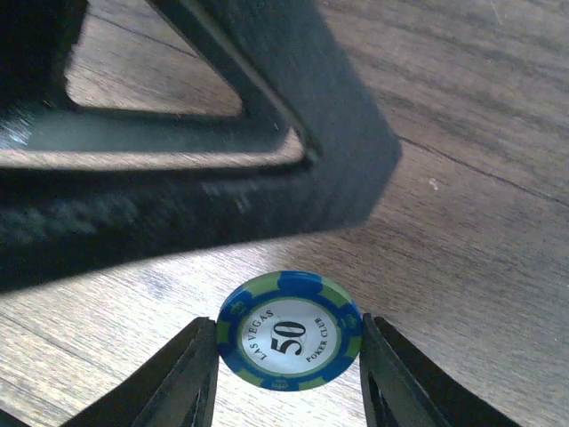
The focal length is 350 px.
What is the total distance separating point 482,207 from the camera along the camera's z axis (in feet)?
0.40

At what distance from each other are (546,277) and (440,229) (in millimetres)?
39

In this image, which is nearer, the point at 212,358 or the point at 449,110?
the point at 212,358

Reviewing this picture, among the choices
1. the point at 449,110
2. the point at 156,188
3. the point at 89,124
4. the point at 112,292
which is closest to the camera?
the point at 156,188

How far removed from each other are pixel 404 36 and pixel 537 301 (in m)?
0.10

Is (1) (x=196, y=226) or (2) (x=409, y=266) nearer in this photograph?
(1) (x=196, y=226)

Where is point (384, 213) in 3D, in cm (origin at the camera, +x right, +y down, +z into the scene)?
(3.7, 0.0, 12.8)

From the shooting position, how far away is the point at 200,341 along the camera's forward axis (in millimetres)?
82

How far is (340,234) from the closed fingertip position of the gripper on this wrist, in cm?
4.9

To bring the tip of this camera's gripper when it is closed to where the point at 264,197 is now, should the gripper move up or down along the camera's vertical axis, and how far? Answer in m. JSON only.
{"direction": "up", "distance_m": 0.037}

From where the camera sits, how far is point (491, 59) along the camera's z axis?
0.12 metres

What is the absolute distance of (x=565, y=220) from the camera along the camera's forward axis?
0.12 metres

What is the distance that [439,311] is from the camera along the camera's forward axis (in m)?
0.13

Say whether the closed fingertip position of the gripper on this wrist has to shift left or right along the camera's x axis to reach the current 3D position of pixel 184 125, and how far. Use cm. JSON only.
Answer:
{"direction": "left", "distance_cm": 2.7}

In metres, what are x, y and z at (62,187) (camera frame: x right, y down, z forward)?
(-0.024, -0.003, 0.037)

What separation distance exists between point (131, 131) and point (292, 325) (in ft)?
0.21

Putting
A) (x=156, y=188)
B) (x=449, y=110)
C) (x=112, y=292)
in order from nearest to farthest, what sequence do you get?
(x=156, y=188) < (x=449, y=110) < (x=112, y=292)

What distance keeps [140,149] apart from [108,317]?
0.09 m

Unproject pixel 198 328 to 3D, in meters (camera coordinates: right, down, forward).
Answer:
(-0.021, 0.028, 0.085)

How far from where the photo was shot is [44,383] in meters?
0.15

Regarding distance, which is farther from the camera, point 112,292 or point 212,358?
point 112,292

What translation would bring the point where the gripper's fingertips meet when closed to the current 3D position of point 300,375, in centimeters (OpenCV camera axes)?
(0.4, 1.2, 0.3)

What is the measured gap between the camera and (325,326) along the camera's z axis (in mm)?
91

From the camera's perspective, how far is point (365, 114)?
49 mm

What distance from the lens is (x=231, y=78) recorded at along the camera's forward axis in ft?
0.29

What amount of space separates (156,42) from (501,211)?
0.481 ft
